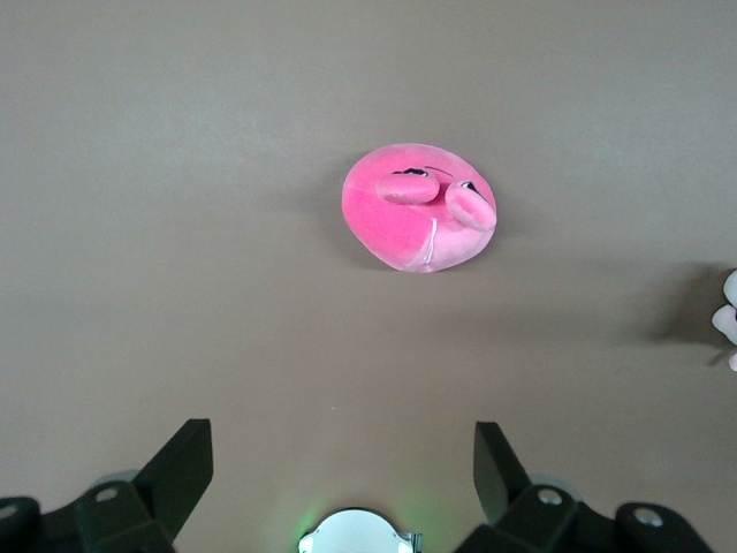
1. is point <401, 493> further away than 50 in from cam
No.
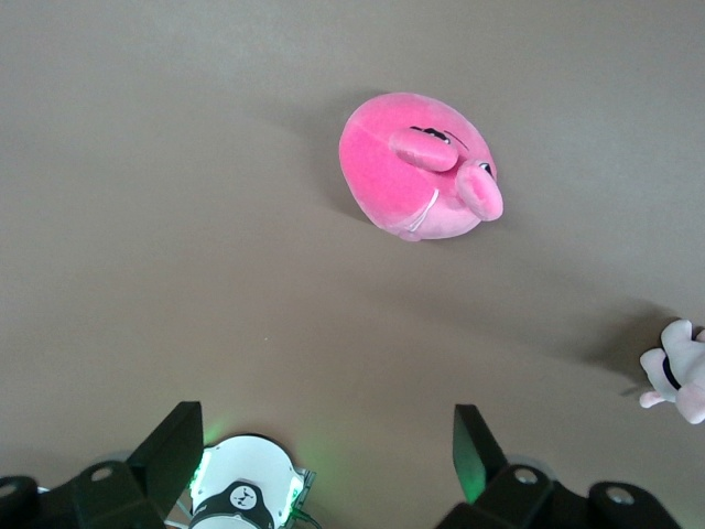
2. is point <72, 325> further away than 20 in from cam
Yes.
